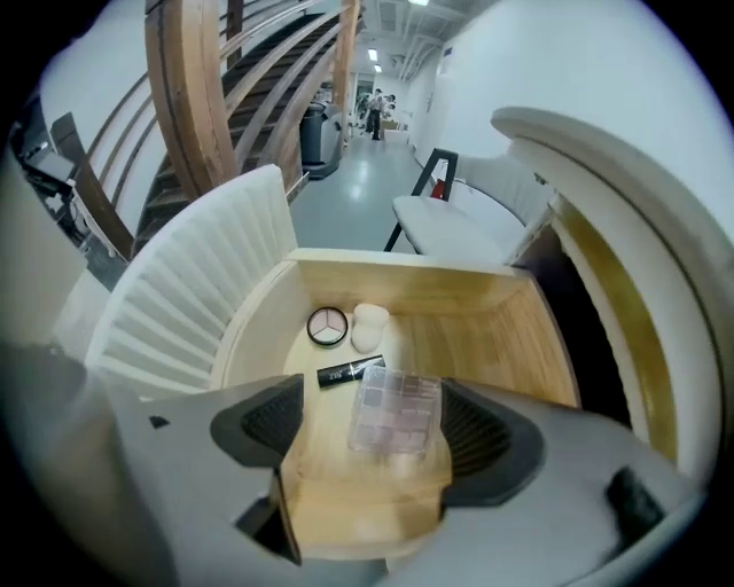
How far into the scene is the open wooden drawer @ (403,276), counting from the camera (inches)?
6.6 in.

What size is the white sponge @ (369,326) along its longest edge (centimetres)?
5.7 cm.

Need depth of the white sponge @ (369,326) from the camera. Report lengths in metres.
0.191 m.

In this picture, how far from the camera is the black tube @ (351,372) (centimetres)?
18.2 cm.

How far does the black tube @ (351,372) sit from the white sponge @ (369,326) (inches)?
2.2 in.

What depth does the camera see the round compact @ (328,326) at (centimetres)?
20.6 cm.

